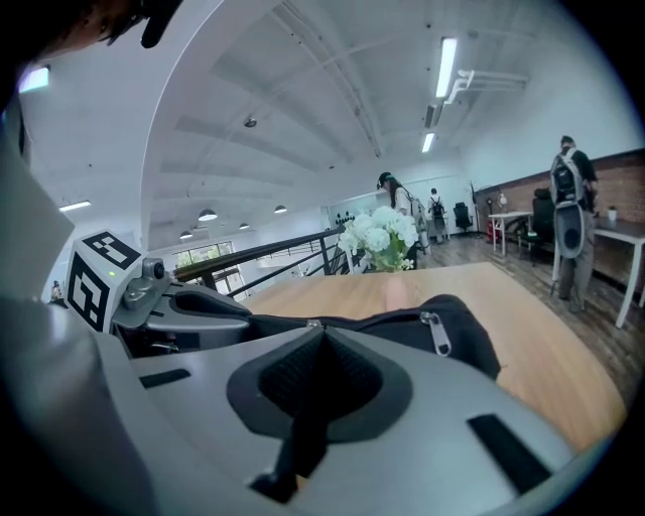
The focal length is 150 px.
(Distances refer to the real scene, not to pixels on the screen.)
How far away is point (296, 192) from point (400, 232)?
6155mm

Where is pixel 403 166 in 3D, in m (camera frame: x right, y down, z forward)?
(2.818, -3.123, 4.629)

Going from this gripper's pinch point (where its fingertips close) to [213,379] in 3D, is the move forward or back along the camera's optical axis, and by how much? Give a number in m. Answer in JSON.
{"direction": "back", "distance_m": 0.067}

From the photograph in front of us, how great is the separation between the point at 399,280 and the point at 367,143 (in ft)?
17.633

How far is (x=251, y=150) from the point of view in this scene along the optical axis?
3.434 m

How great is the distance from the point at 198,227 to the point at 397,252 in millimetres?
6987

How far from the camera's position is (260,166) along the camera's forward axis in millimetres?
4355

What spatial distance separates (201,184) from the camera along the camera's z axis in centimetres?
381.3

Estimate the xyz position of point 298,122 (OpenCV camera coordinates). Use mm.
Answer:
(-576, -2952, 2747)

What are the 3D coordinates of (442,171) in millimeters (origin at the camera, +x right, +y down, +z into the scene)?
(3925, -2739, 3919)

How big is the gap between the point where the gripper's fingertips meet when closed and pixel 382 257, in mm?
246

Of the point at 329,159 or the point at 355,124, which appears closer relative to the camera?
the point at 355,124

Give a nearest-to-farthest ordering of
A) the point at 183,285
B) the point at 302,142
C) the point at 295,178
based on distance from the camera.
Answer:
the point at 183,285 < the point at 302,142 < the point at 295,178

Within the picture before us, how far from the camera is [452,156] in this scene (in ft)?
11.711

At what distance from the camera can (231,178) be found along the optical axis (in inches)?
167.54

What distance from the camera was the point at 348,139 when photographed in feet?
12.762

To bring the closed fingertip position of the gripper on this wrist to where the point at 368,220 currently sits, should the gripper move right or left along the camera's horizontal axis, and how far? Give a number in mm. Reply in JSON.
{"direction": "right", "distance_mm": 97}

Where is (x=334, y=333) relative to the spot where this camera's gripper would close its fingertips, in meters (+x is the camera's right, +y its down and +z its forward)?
(0.014, 0.001, -0.009)

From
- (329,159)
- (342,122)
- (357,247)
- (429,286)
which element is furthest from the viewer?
(329,159)

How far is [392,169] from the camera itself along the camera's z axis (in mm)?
4859

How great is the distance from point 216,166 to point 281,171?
2269 millimetres

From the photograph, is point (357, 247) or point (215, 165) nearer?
point (357, 247)

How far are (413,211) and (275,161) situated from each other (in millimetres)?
4497

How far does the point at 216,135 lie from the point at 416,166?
5.973 metres

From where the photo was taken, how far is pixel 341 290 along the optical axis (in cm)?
64.5

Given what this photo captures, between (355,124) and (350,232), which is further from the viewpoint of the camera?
(355,124)

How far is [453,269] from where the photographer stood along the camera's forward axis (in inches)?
21.03
